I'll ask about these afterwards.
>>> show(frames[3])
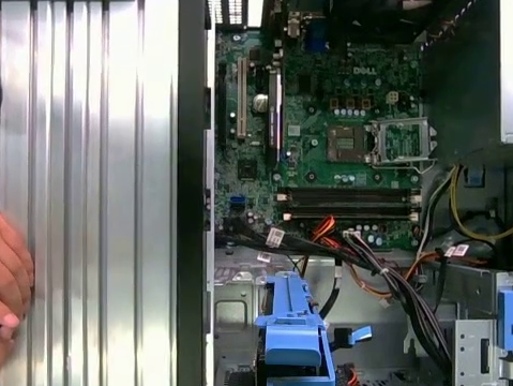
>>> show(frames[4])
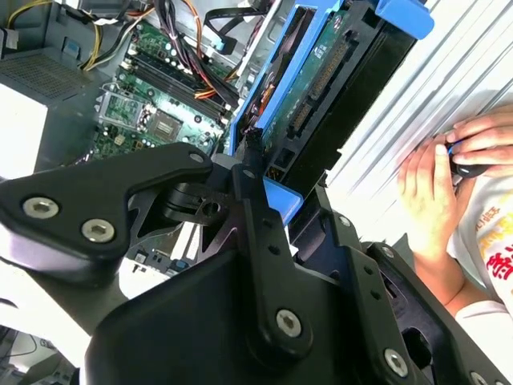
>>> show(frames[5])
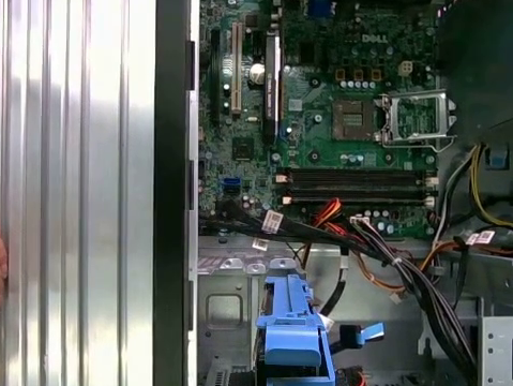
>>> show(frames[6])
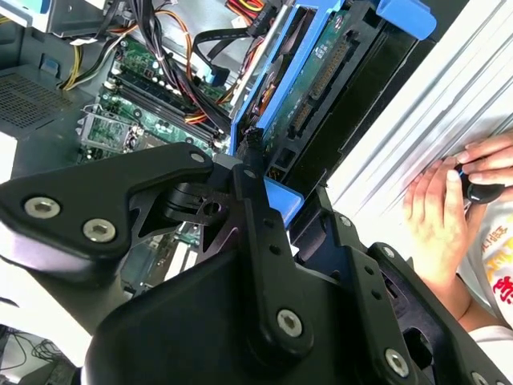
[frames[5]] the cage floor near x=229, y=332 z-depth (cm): 42.3
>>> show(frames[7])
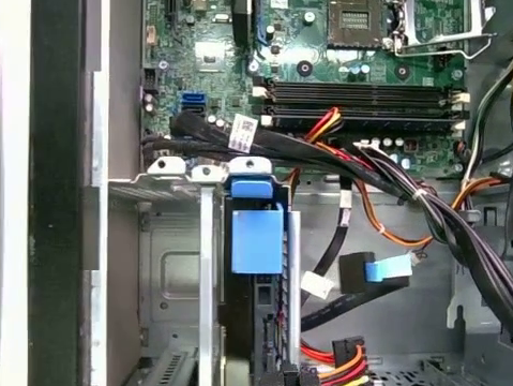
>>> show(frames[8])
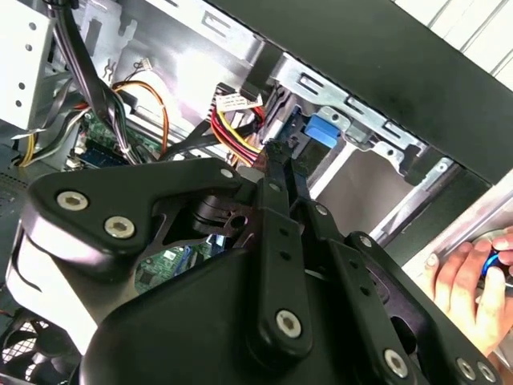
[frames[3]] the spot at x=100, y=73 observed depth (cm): 49.2
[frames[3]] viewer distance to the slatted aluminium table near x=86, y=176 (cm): 48.2
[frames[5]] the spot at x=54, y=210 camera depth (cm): 43.3
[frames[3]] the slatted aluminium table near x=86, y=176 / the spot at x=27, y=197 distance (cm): 7.0
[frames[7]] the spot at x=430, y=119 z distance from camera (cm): 29.7
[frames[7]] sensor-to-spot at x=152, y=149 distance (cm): 28.4
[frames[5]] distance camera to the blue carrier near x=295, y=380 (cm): 12.3
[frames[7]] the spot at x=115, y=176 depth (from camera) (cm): 25.5
